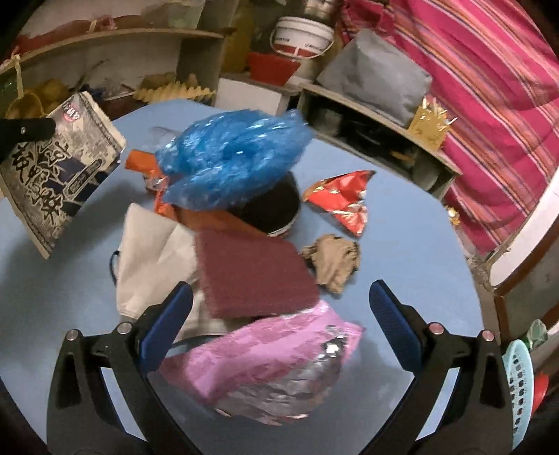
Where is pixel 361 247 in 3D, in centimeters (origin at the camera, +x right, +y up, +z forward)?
(9.0, -2.6, 22.4)

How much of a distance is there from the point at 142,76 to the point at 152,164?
86.8 cm

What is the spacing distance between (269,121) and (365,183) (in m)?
0.148

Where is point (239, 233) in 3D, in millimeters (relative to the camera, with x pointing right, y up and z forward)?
(-27, -7, 146)

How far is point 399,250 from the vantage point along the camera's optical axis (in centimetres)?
23.8

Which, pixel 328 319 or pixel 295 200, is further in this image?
pixel 295 200

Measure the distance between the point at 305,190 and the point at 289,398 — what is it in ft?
0.746

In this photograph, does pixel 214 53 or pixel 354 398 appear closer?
pixel 354 398

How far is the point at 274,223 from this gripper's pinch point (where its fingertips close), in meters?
0.067

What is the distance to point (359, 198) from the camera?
23.6 cm

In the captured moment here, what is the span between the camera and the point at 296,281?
0.444 ft

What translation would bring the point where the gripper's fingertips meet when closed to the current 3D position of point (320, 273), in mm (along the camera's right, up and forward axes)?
(30, -2, 31)

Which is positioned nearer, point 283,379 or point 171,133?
point 283,379

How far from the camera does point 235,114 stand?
143 millimetres

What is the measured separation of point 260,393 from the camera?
0.270ft

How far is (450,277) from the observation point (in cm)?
22.7

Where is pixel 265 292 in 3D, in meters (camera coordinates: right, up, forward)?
(-0.008, -0.039, 0.118)

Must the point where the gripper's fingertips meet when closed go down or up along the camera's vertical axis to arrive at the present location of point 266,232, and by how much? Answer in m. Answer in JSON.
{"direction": "up", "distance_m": 0.028}

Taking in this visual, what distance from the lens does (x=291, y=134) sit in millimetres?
135

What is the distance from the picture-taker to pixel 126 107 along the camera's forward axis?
0.490 m

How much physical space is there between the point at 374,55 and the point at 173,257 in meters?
1.007

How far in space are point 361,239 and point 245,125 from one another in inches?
6.89

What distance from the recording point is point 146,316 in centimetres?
7.0

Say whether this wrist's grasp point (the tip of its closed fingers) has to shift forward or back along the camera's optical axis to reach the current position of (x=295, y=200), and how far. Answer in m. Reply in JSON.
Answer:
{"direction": "forward", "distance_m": 0.052}

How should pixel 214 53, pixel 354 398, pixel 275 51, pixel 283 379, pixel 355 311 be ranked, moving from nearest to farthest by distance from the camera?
pixel 283 379, pixel 354 398, pixel 355 311, pixel 214 53, pixel 275 51

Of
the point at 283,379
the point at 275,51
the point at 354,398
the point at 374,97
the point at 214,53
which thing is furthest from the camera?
the point at 275,51
